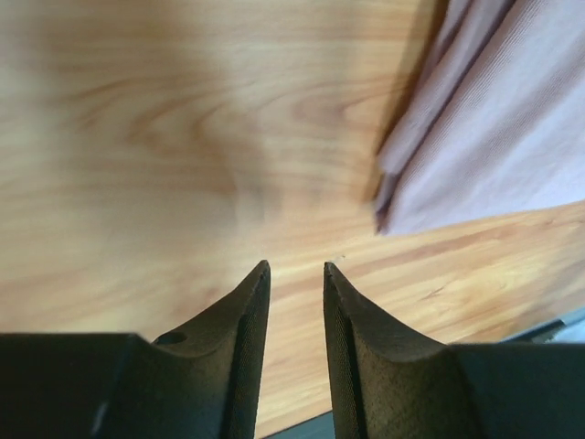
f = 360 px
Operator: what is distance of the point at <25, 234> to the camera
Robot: ~12.3 centimeters
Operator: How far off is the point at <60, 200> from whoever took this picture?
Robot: ~12.0 centimeters
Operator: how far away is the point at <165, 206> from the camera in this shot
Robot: ~13.8 centimeters
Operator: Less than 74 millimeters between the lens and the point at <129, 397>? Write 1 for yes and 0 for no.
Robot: 1
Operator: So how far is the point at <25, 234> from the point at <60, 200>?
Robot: ~1.9 centimeters
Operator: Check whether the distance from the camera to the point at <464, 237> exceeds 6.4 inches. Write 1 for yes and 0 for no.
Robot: 1
